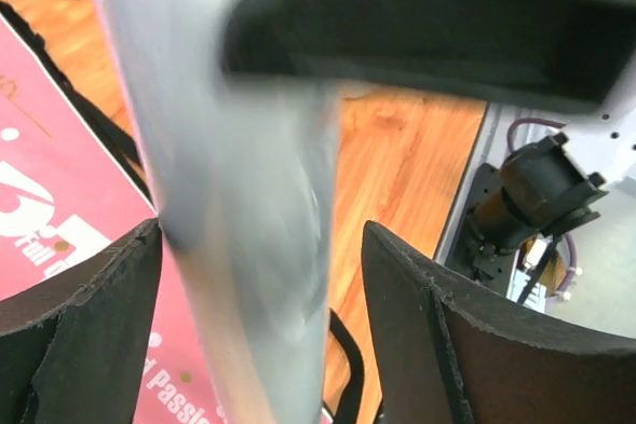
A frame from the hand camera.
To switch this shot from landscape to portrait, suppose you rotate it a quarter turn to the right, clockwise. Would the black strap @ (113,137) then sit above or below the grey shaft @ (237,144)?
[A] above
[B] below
[A] above
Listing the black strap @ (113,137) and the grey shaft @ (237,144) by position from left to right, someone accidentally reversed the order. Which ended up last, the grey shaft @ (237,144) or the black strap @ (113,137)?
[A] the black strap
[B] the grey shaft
[A] the black strap
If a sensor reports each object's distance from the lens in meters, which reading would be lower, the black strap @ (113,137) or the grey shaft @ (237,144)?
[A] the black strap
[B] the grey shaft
[B] the grey shaft
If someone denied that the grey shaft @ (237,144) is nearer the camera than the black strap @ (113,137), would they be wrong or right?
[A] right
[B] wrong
[B] wrong
